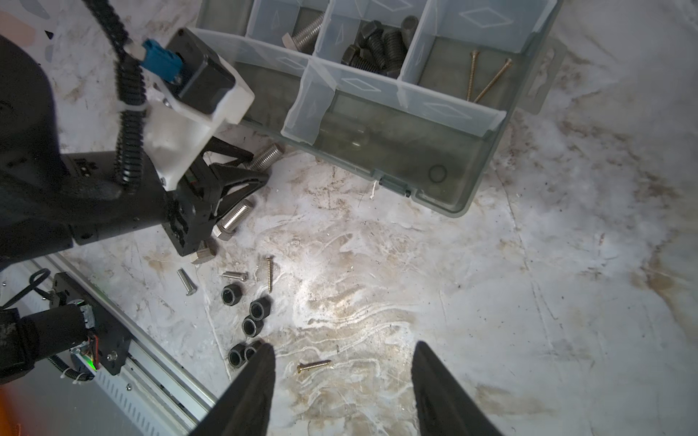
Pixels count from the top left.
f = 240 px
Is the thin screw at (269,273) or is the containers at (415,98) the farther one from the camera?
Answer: the thin screw
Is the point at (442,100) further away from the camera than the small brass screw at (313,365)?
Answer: nope
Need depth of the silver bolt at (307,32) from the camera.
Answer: 23.8 centimeters
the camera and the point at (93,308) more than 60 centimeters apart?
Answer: nope
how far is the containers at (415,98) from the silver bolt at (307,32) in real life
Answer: 13.5 centimeters
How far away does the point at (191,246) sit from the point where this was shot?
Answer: 22.9 centimeters
